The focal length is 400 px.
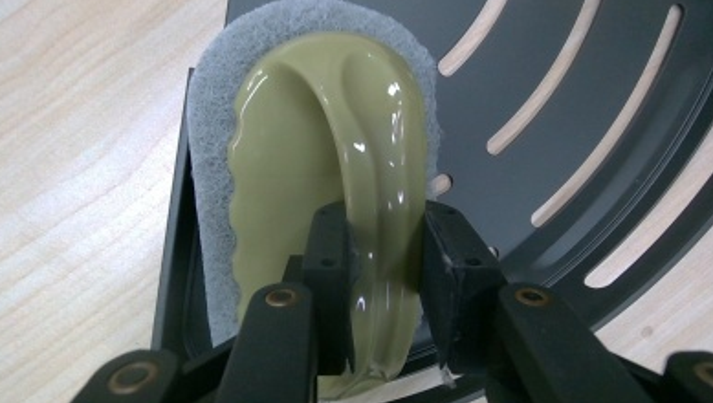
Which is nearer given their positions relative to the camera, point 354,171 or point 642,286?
point 354,171

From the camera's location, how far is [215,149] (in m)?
0.104

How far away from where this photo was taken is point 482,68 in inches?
6.83

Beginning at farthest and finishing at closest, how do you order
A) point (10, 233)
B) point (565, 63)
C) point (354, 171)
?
1. point (565, 63)
2. point (10, 233)
3. point (354, 171)

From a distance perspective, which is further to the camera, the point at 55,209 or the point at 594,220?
the point at 594,220

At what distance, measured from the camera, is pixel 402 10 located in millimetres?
166

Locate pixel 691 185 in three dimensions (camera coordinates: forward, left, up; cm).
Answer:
(19.7, -16.4, 0.8)

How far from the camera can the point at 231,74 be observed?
0.099m

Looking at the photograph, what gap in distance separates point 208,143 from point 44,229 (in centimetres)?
10.0

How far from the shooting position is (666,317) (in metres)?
0.204

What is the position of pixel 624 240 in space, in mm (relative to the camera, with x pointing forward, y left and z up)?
(181, -120, -18)

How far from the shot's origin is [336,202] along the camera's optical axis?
0.106 metres

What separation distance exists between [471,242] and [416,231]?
0.059ft

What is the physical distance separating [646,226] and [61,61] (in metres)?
0.265

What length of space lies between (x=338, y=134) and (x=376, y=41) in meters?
0.027

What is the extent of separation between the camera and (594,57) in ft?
0.594

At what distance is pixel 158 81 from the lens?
0.153 m

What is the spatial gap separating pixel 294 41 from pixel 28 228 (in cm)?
13.5

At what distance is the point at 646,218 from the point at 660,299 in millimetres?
44

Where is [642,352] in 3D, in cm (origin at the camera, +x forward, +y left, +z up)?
(20.4, -14.6, -7.7)

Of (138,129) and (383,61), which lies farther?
(138,129)

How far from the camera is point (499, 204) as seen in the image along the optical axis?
18.1cm

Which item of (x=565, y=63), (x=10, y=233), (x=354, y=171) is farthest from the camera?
(x=565, y=63)
